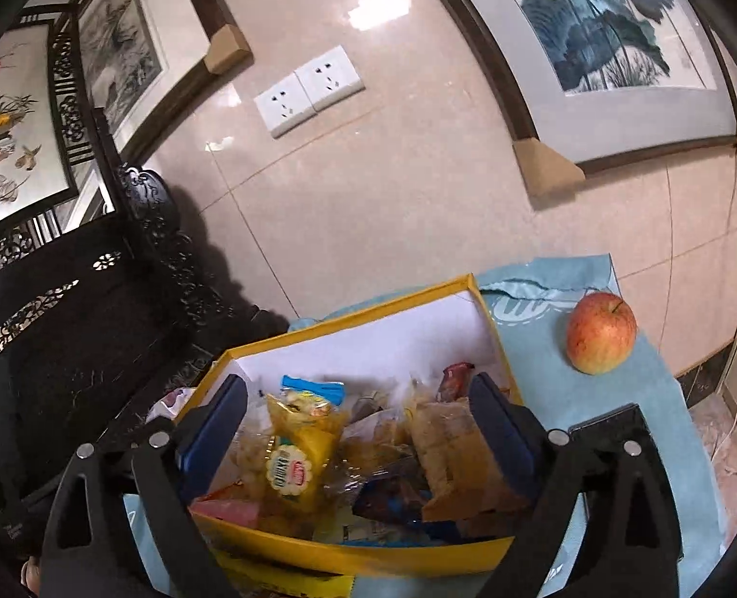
distance camera the spot at pixel column 270, row 57
Report lengths in millimetres.
Roughly 348 mm
Report the depth value at the spot at pixel column 267, row 509. Report lengths in millimetres.
Roughly 170 mm
Does the spot at pixel column 590, row 171 appear closer to the camera than the spot at pixel column 584, row 360 in this picture? Reply YES or NO.
NO
What depth would a depth sensor at the camera report for the spot at pixel column 339, row 116, in millimetres?
Roughly 390 mm
